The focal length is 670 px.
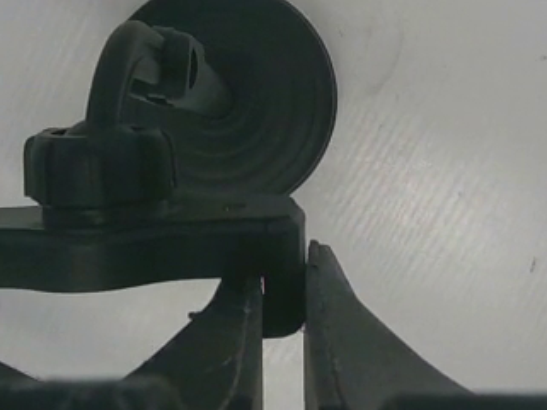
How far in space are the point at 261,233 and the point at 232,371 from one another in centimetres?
4.6

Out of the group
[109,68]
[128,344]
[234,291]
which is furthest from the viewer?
[128,344]

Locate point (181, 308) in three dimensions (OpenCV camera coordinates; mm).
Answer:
(-46, 52, 336)

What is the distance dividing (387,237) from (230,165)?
0.279ft

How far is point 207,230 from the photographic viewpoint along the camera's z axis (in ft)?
0.403

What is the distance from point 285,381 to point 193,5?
190 mm

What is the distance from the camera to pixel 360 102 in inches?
12.54

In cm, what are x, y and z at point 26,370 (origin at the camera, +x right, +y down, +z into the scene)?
(-12.6, 8.4, 34.4)

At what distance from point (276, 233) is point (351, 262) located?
0.689 ft

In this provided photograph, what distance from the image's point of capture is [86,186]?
125 mm

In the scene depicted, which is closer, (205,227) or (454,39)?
(205,227)

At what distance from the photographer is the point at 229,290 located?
112mm

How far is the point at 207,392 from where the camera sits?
0.072 meters

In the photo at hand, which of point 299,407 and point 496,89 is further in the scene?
point 299,407

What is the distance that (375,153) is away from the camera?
12.67 inches

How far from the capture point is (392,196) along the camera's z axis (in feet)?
1.064

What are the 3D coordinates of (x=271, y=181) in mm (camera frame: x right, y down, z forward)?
(-1, -11, 311)

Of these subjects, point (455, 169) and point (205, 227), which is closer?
point (205, 227)

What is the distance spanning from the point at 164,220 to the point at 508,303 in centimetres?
25.2

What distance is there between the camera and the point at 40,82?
322 mm

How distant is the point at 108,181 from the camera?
12.6 centimetres

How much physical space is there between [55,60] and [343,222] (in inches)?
6.30

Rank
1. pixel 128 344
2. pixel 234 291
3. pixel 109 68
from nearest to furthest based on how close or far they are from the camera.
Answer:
pixel 234 291
pixel 109 68
pixel 128 344
